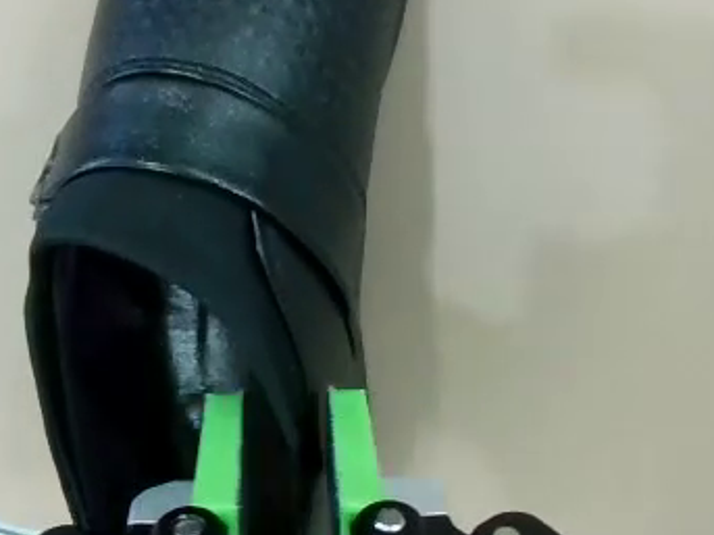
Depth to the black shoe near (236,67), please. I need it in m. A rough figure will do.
Approximately 0.15 metres.
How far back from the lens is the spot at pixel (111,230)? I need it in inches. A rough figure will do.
Roughly 5 inches.
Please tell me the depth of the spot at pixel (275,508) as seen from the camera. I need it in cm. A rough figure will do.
About 15 centimetres from the camera.
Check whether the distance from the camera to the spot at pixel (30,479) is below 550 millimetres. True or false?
true
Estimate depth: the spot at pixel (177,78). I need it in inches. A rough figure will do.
It's roughly 6 inches from the lens.
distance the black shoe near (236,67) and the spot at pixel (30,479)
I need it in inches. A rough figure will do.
Approximately 8 inches.
